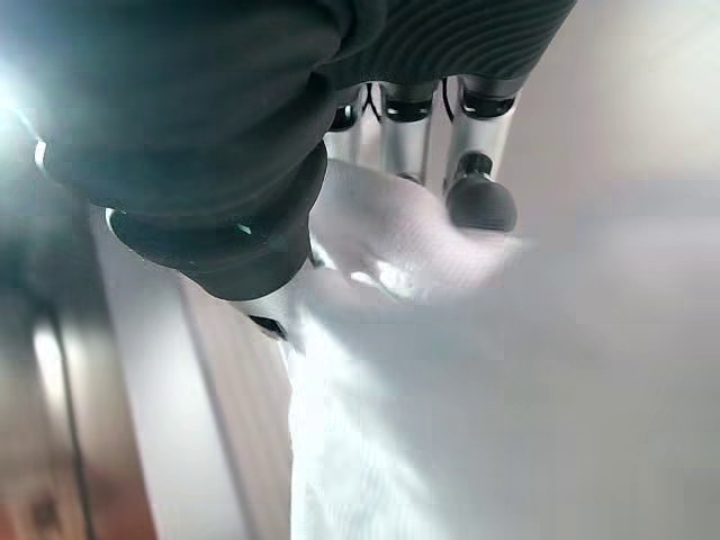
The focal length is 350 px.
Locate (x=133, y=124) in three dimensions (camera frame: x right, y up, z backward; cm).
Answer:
(-2.8, 2.2, -4.8)

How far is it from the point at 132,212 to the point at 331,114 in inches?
1.92

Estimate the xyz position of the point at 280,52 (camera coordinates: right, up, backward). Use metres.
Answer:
(-0.009, 0.035, -0.053)

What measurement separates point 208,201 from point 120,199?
25 mm

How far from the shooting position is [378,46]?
0.074 m

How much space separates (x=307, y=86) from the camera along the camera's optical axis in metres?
0.067

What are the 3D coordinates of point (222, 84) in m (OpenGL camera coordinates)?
(-0.017, 0.028, -0.049)

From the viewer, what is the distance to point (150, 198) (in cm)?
6.9

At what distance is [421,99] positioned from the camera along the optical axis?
130 mm

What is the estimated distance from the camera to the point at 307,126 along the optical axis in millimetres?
71

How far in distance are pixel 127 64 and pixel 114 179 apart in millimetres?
35

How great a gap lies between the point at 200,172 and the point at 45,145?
0.032 metres

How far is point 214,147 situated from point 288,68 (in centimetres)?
1.7

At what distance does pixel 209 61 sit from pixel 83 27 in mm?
14

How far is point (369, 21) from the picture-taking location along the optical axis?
6.5cm

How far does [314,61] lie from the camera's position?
62 mm

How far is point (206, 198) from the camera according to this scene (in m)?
0.062

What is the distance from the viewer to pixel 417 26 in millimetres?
69
